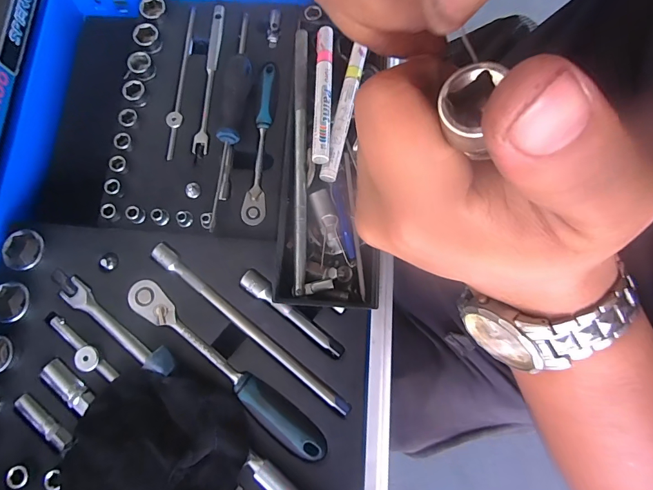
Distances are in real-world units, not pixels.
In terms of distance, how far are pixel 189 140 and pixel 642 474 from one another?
0.433 metres

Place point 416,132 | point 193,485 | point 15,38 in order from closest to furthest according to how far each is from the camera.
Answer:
1. point 416,132
2. point 193,485
3. point 15,38

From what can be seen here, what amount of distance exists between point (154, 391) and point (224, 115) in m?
0.284

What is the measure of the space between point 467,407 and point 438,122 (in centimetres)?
35.0

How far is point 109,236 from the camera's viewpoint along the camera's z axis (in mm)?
375

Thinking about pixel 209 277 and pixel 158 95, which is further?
pixel 158 95

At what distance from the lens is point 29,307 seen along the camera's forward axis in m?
0.359

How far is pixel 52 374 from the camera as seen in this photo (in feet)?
1.126

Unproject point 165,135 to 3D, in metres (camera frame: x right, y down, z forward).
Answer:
(-0.177, -0.121, 0.399)

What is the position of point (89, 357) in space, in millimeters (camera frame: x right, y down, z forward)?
(-226, 107, 344)

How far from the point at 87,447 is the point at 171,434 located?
77 mm

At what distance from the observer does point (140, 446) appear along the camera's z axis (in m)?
0.322

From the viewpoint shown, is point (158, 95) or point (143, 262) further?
point (158, 95)

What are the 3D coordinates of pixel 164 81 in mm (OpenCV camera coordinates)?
(-188, -189, 419)

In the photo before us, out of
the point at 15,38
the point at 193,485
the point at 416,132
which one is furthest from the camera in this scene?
the point at 15,38

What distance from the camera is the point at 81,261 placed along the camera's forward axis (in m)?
0.370

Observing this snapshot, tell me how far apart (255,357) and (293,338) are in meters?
0.041

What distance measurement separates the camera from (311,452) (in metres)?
0.340

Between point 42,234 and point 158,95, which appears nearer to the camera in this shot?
point 42,234

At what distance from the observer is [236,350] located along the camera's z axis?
359 millimetres

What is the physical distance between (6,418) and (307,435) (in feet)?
0.920

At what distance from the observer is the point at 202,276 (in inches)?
14.62

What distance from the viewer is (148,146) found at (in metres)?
0.396
